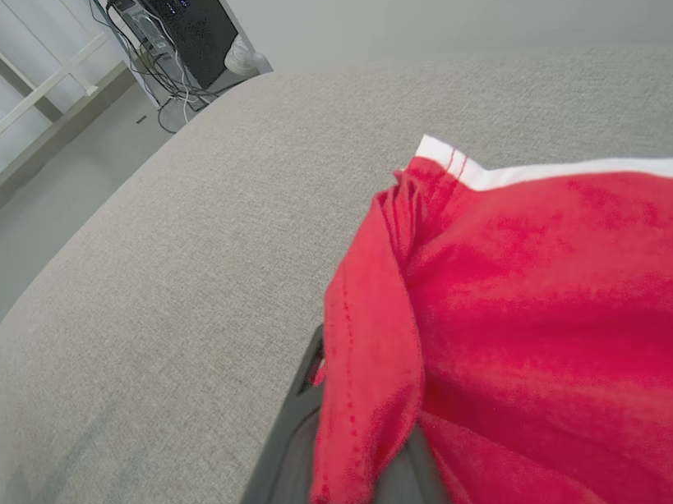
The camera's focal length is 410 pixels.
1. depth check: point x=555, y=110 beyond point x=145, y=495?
yes
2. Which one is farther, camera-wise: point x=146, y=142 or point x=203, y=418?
point x=146, y=142
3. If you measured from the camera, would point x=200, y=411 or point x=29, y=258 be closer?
point x=200, y=411
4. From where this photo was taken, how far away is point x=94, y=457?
226 millimetres
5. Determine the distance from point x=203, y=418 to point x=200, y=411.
5 millimetres
